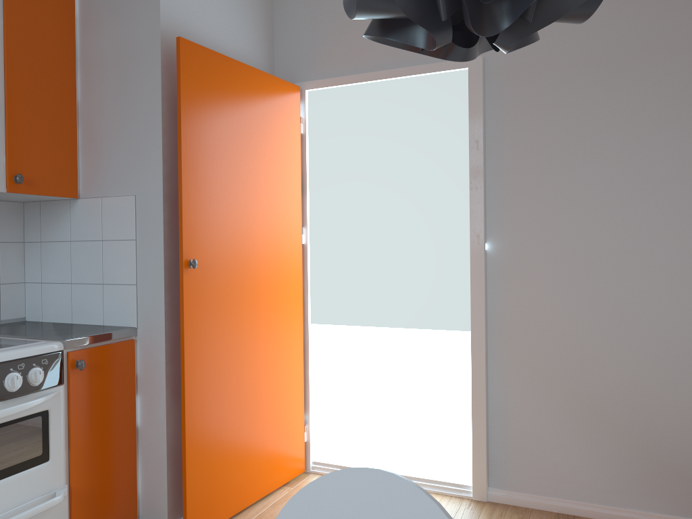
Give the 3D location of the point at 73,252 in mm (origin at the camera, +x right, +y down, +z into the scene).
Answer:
(-1121, -2, 2636)

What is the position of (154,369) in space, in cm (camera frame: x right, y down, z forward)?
(-71, 48, 246)

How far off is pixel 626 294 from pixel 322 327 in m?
14.8

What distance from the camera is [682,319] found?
245 centimetres

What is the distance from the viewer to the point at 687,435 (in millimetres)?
2453

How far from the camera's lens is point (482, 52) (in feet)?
1.29

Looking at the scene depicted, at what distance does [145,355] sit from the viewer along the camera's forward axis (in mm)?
2476

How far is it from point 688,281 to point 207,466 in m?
2.12

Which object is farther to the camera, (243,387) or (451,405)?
(451,405)

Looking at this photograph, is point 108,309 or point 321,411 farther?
point 321,411

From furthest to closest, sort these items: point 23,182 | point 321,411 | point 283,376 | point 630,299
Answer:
point 321,411 > point 283,376 > point 630,299 > point 23,182

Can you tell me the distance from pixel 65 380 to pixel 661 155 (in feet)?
8.23

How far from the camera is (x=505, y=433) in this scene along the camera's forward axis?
2.76 m

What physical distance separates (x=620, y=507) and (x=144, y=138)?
254 cm

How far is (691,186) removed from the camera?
2.43 m

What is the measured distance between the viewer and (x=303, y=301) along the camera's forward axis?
3.16 m

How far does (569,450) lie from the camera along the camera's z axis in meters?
2.64

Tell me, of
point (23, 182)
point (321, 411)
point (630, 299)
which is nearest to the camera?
point (23, 182)

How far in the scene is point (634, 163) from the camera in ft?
8.27

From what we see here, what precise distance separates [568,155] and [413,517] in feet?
7.25

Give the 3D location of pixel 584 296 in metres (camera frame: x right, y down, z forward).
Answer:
(1.12, 0.19, 2.61)

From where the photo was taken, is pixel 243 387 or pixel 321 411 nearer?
pixel 243 387

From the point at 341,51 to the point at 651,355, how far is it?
203 centimetres
